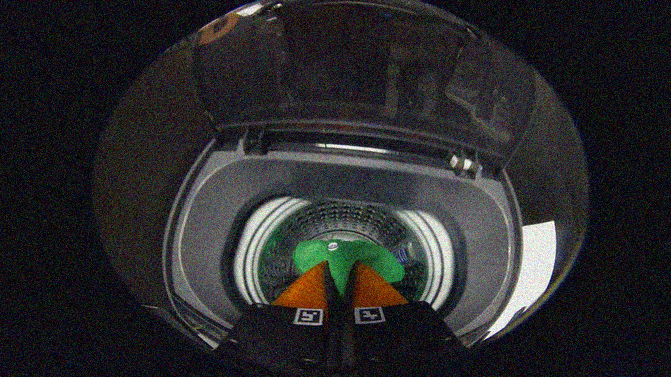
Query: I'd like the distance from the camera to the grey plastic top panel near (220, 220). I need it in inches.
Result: About 6.4 in.
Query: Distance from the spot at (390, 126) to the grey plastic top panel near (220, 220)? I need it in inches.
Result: About 8.4 in.
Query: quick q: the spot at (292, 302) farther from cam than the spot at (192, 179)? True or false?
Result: False.
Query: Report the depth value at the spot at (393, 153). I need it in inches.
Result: About 6.2 in.
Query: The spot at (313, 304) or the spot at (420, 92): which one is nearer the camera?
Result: The spot at (313, 304).
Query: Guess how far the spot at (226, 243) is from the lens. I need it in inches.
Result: About 6.6 in.
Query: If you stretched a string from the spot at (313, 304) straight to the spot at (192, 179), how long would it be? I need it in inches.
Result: About 7.3 in.
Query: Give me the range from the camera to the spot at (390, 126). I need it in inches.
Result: About 5.5 in.
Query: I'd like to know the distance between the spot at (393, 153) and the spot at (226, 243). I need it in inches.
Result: About 8.7 in.
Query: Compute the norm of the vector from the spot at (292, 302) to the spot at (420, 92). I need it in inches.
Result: About 7.7 in.
